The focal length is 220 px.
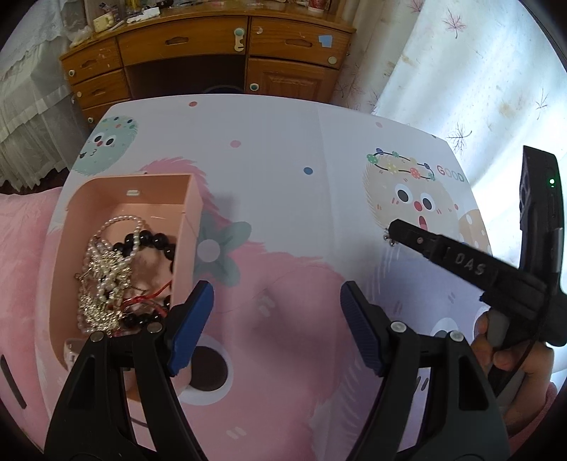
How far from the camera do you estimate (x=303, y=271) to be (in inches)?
7.50

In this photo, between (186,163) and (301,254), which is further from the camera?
(186,163)

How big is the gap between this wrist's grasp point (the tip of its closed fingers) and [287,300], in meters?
0.057

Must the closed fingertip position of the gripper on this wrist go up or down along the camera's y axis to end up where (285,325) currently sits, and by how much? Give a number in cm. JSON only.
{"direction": "down", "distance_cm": 5.1}

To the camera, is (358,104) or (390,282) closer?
(390,282)

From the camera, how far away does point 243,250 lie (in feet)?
0.630

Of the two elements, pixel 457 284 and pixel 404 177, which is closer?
pixel 457 284

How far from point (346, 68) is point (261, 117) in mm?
614

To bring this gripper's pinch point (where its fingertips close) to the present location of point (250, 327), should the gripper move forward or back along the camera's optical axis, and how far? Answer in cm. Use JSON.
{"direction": "forward", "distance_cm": 3.3}

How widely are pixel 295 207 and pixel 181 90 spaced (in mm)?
818

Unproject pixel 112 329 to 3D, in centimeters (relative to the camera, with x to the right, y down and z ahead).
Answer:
(-13.3, 8.5, 12.1)

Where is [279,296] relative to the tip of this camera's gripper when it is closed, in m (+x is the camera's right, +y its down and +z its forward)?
(0.001, 0.028, 0.048)

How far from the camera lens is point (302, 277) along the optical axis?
18.8cm

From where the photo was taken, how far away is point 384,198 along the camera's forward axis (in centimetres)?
24.2

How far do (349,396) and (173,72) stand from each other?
0.991 m

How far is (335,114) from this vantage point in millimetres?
301

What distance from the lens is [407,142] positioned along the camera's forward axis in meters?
0.304

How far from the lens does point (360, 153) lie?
26.9cm

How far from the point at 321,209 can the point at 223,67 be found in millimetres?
728

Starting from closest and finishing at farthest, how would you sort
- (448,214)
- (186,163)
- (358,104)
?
1. (186,163)
2. (448,214)
3. (358,104)

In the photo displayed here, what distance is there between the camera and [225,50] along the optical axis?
0.559 m

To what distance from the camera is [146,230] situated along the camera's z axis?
0.562ft

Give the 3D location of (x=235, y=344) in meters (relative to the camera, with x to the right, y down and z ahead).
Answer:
(-0.035, 0.100, 0.156)

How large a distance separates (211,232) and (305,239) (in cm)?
8.8

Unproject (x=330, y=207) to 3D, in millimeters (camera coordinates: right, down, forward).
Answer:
(54, -15, 224)

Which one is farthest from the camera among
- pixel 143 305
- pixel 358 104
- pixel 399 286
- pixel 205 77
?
pixel 205 77

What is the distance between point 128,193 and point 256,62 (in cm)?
70.0
